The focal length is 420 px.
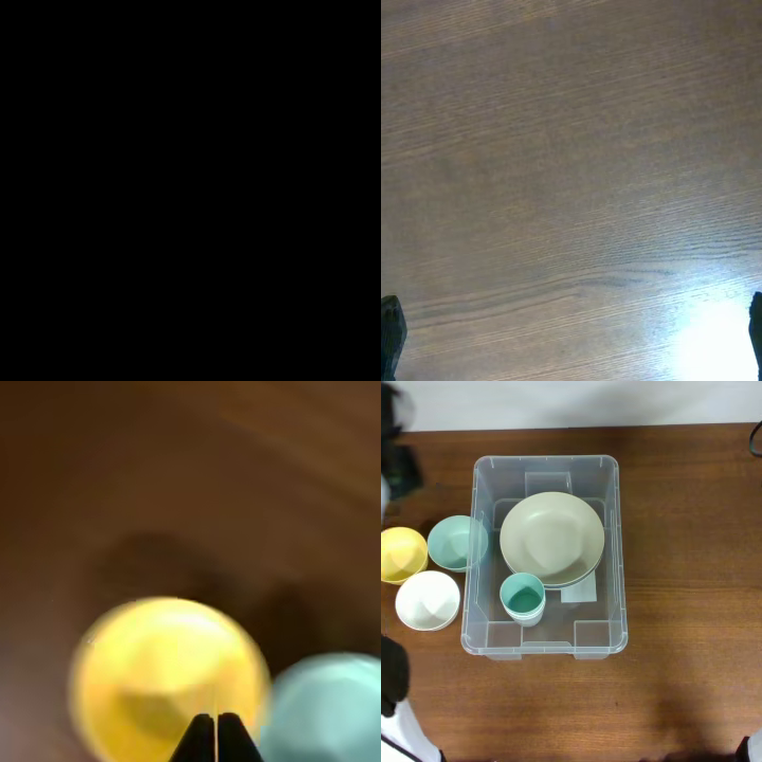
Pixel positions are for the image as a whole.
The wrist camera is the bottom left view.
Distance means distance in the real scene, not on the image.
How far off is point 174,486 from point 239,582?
89 mm

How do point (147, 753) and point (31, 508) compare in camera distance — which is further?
point (31, 508)

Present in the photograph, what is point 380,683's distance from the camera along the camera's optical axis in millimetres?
293

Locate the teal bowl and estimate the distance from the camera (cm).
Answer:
(362,733), 29.1 cm

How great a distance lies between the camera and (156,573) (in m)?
0.323

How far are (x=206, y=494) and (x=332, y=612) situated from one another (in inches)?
5.10

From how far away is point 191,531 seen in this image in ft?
1.059

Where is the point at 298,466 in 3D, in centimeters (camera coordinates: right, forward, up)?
(8.3, 31.7, 8.0)

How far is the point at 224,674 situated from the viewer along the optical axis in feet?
0.999

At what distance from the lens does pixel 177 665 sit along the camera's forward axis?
31.2 cm

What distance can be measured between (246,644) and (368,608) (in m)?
0.094

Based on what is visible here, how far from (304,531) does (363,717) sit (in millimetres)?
142

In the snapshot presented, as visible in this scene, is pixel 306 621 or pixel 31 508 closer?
pixel 306 621

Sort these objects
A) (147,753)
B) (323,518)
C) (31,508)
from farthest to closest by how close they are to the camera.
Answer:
(31,508)
(323,518)
(147,753)

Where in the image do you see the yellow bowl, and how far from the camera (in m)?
[161, 670], 0.313 m

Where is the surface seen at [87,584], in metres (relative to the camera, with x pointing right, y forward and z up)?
(-0.078, 0.329, -0.010)

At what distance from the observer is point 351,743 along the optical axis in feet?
0.957

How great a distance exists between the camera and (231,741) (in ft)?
0.250

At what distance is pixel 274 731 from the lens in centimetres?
29.9
